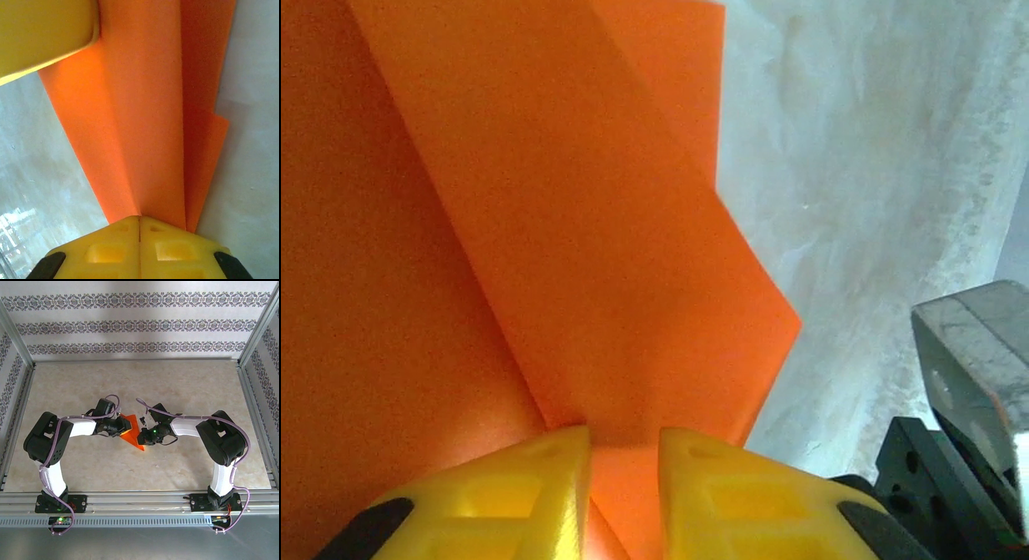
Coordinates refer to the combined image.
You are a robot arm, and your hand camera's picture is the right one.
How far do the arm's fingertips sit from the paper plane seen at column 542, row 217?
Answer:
4.7 centimeters.
